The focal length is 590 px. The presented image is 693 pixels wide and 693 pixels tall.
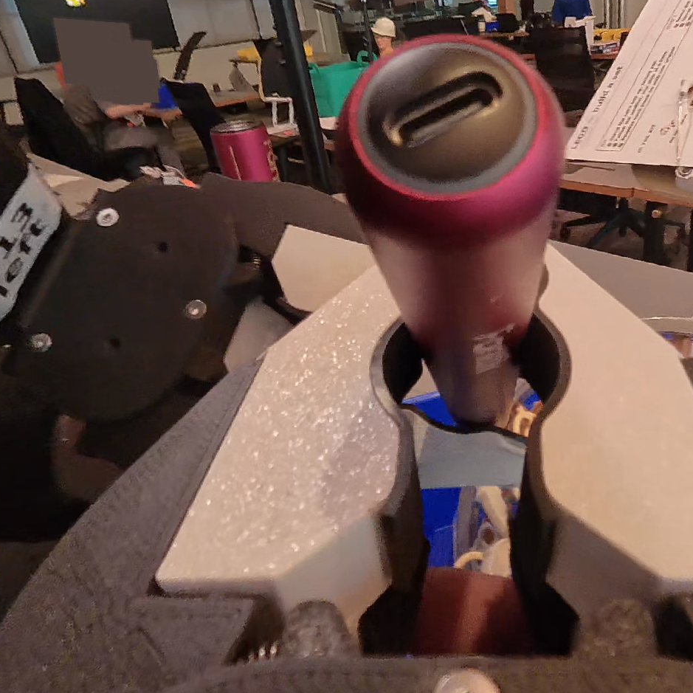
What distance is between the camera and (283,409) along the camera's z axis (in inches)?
3.48

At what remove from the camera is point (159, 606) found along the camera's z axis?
0.224ft

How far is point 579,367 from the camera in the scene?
0.286 feet

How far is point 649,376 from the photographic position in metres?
0.083

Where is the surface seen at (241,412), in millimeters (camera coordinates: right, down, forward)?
(-13, 9, 89)

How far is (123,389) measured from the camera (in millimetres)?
179

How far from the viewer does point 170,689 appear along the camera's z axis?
0.201ft

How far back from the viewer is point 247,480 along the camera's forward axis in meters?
0.079

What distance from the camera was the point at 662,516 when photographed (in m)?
0.065

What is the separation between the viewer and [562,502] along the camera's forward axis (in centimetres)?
6.9

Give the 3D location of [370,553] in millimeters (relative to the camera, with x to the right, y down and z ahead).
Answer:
(4, 24, 73)
